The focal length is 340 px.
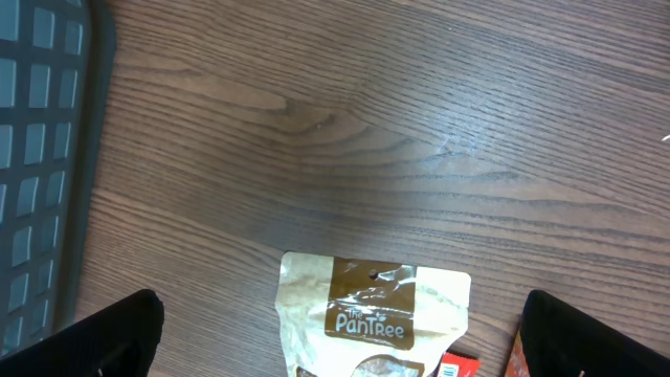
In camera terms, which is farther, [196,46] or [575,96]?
[196,46]

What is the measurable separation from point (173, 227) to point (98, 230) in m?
0.073

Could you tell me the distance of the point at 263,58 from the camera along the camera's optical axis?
263mm

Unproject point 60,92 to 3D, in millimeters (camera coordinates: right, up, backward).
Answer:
(-184, 64, -224)

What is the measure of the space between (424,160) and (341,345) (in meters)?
0.160

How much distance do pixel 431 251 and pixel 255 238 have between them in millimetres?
148

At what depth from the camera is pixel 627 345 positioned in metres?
0.063

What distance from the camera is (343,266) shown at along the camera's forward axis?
0.283 m

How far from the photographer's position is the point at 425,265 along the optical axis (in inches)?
11.04

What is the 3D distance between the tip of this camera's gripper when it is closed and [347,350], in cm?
20.1

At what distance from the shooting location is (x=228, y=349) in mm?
314

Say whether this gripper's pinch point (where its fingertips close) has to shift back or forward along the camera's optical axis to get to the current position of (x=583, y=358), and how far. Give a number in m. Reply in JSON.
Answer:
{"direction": "back", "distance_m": 0.030}

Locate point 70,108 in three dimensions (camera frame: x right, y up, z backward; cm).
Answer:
(-18.8, 5.7, -23.8)

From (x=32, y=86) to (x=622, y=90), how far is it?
390 millimetres

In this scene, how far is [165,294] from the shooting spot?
31.1 cm

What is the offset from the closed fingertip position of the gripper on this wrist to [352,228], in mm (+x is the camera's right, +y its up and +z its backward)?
(14, 1, -186)

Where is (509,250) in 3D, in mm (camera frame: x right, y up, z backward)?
(139, -49, -272)

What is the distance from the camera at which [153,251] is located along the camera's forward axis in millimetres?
304

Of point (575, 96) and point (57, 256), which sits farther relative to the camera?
point (57, 256)

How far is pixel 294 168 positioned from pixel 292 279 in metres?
0.093

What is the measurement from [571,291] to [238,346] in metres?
0.291

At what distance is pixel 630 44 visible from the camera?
0.779 ft

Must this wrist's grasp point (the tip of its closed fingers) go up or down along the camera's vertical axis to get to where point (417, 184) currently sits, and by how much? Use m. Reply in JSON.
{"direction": "up", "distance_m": 0.037}

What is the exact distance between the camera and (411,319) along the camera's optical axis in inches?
10.64

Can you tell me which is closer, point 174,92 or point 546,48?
point 546,48
